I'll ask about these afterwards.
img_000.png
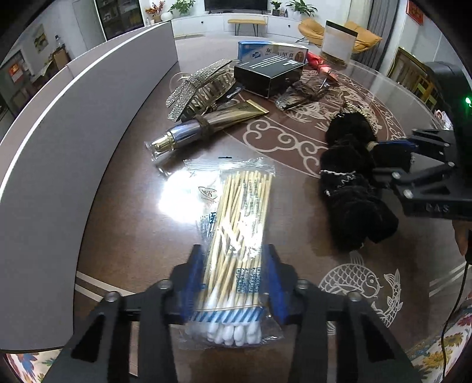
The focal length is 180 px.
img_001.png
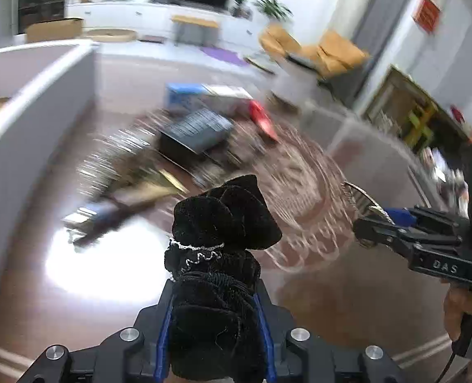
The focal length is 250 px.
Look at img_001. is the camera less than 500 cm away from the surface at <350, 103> Yes
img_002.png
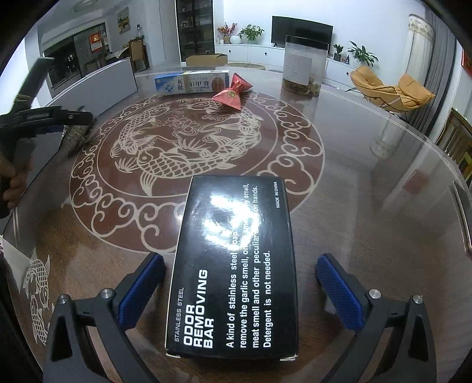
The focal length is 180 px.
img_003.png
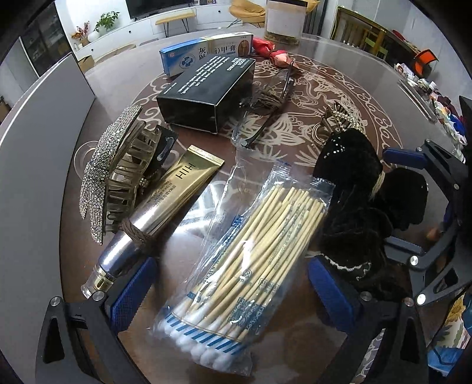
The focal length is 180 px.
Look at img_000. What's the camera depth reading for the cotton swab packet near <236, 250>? Maybe 11.3 cm.
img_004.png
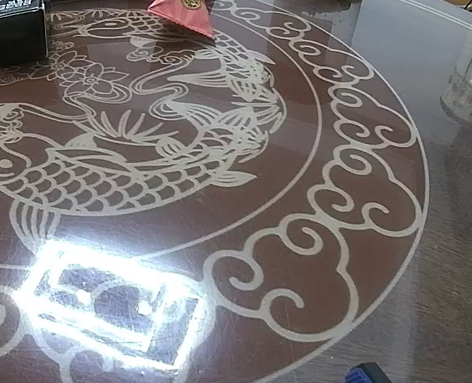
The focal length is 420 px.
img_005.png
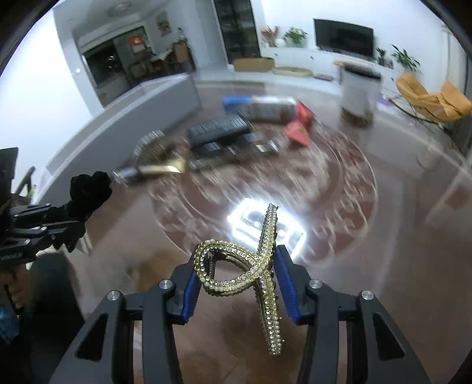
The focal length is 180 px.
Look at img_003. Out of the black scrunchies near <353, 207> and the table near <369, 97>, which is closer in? Closer: the black scrunchies
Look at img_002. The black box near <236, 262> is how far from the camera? Looks like 8.1 cm.
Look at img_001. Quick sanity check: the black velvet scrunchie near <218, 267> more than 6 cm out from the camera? Yes
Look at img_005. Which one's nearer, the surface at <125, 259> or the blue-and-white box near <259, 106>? The surface at <125, 259> is in front.
